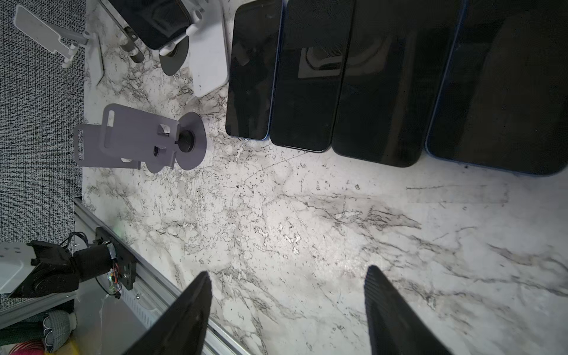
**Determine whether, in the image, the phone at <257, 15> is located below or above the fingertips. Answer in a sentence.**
In the image, the phone at <257, 15> is above the fingertips.

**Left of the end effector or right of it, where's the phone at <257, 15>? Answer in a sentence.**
Relative to the end effector, the phone at <257, 15> falls on the left.

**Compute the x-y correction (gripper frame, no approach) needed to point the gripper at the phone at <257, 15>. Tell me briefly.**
You'd move 18 millimeters to the left and 133 millimeters up.

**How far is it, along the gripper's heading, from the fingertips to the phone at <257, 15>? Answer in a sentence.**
In the gripper's forward direction, the gap from the tips to the phone at <257, 15> measures 215 millimeters.

